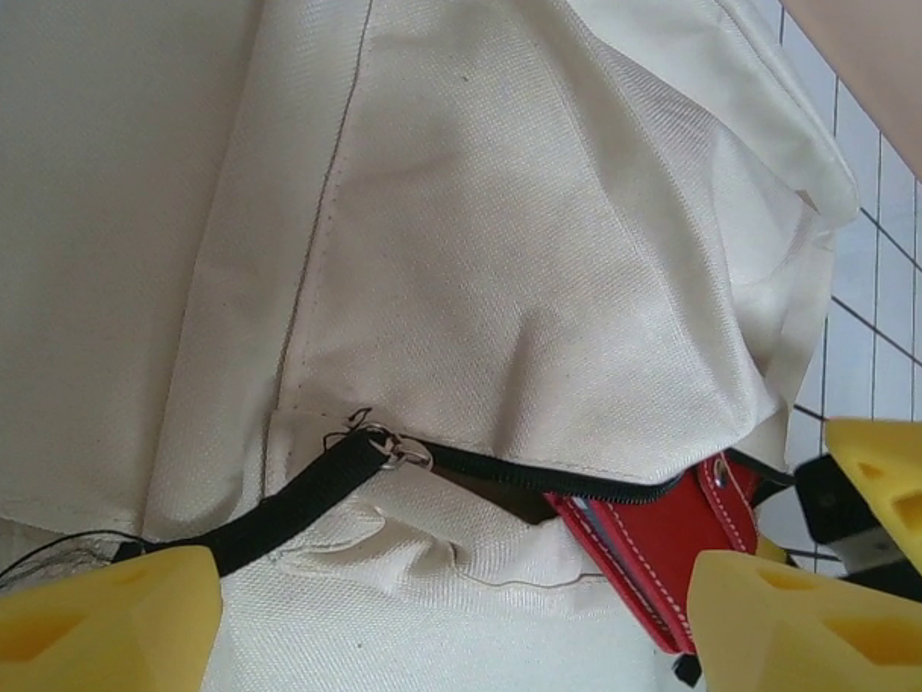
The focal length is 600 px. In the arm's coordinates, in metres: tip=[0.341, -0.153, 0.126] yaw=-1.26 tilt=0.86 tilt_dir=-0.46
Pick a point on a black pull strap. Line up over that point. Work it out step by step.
Black pull strap: pixel (351, 462)
Spot straight below the gripper: (321, 535)
Gap right in the picture ~ 0.000 m
Gap up in the picture ~ 0.017 m
Picture right, in the arm's axes = (cos(yaw), sin(yaw)) = (cos(-1.26), sin(-1.26)) = (0.306, -0.952)
Picture up, in the arm's axes = (-sin(yaw), cos(yaw)) = (0.952, 0.306)
Move = gap right * picture right + gap up * picture up = 0.000 * (0.306, -0.952) + 0.017 * (0.952, 0.306) = (0.016, 0.005) m
New position = tip + move = (0.341, -0.153) + (0.016, 0.005) = (0.357, -0.148) m
Length of the move = sqrt(0.016**2 + 0.005**2) = 0.017 m
Lined up already (within 0.02 m)? 0.017 < 0.02, so yes
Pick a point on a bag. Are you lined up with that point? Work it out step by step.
Bag: pixel (522, 225)
Spot straight below the gripper: (321, 535)
Gap right in the picture ~ 0.045 m
Gap up in the picture ~ 0.075 m
Picture right, in the arm's axes = (cos(yaw), sin(yaw)) = (cos(-1.26), sin(-1.26)) = (0.306, -0.952)
Picture up, in the arm's axes = (-sin(yaw), cos(yaw)) = (0.952, 0.306)
Move = gap right * picture right + gap up * picture up = 0.045 * (0.306, -0.952) + 0.075 * (0.952, 0.306) = (0.085, -0.020) m
New position = tip + move = (0.341, -0.153) + (0.085, -0.020) = (0.426, -0.173) m
Length of the move = sqrt(0.085**2 + (-0.020)**2) = 0.087 m
Lined up (within 0.02 m)? 0.087 >= 0.02, so no
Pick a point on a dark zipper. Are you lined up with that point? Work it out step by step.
Dark zipper: pixel (472, 465)
Spot straight below the gripper: (321, 535)
Gap right in the picture ~ 0.033 m
Gap up in the picture ~ 0.015 m
Picture right, in the arm's axes = (cos(yaw), sin(yaw)) = (cos(-1.26), sin(-1.26)) = (0.306, -0.952)
Picture up, in the arm's axes = (-sin(yaw), cos(yaw)) = (0.952, 0.306)
Move = gap right * picture right + gap up * picture up = 0.033 * (0.306, -0.952) + 0.015 * (0.952, 0.306) = (0.024, -0.027) m
New position = tip + move = (0.341, -0.153) + (0.024, -0.027) = (0.365, -0.180) m
Length of the move = sqrt(0.024**2 + (-0.027)**2) = 0.036 m
Lined up (within 0.02 m)? 0.036 >= 0.02, so no
